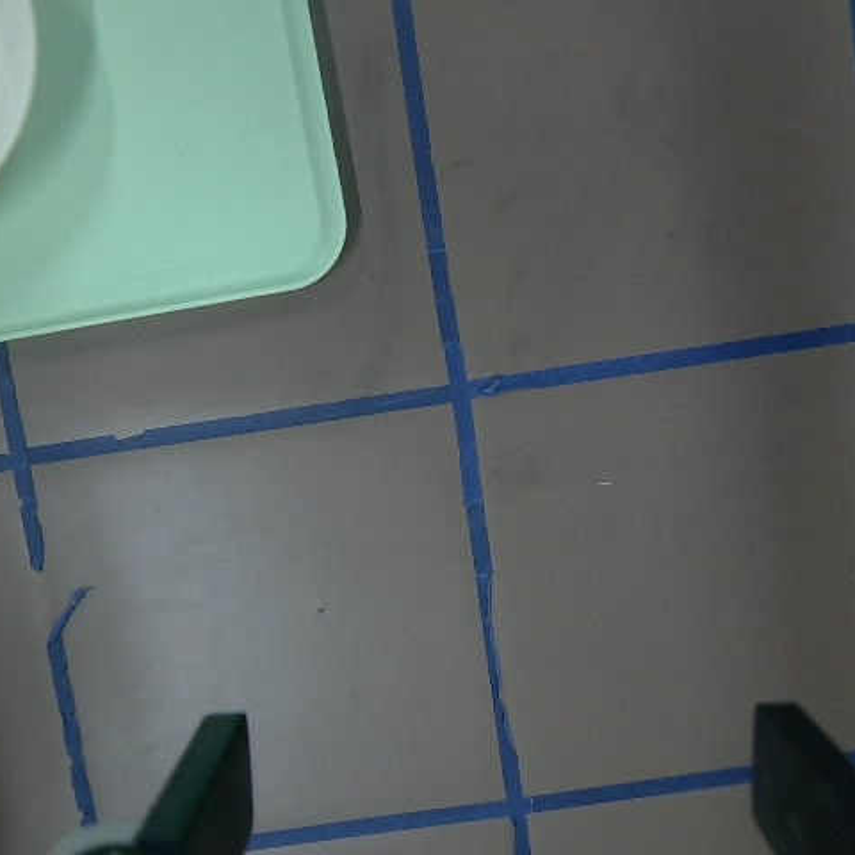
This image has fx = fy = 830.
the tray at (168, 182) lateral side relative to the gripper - Left.
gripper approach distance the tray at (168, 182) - 30 cm.
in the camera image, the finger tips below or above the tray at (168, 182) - Below.
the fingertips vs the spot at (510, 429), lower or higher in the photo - Lower.
